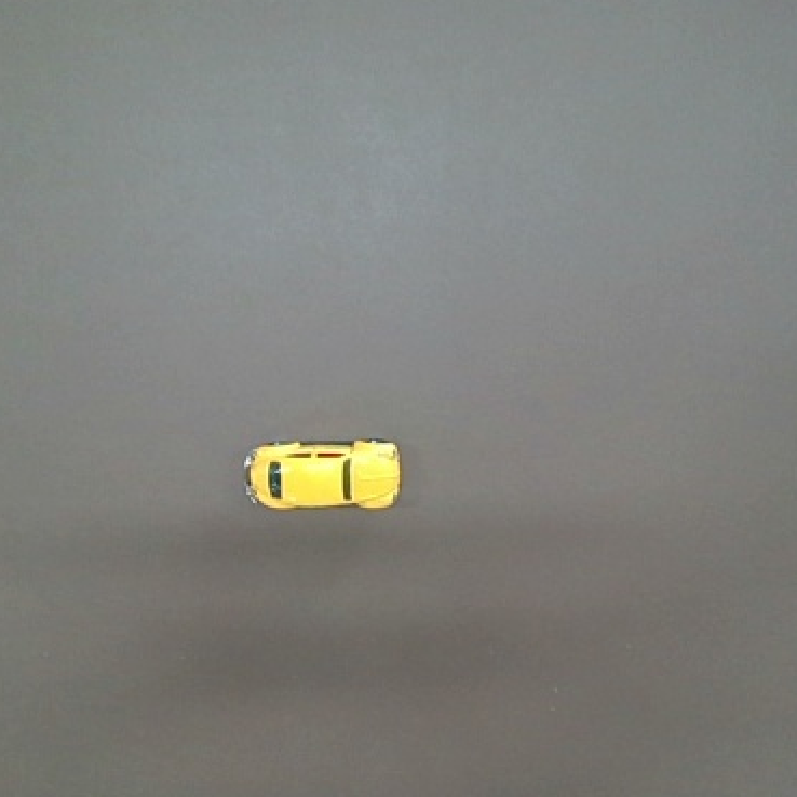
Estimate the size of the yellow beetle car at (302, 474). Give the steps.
Physical size ≈ 11.0 cm
Edge pixels: (245, 474), (400, 474)
Size in the image = 400 - 245 = 155 px
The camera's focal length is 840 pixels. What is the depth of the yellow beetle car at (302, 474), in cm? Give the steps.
Depth = focal length * physical size / size in the image = 840 * 11.0 / 155 = 59.6 cm
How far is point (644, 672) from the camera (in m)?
0.652
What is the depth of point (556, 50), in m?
0.551
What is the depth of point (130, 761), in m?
0.656
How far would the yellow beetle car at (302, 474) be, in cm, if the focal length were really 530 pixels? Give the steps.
Depth = focal length * physical size / size in the image = 530 * 11.0 / 155 = 37.6 cm
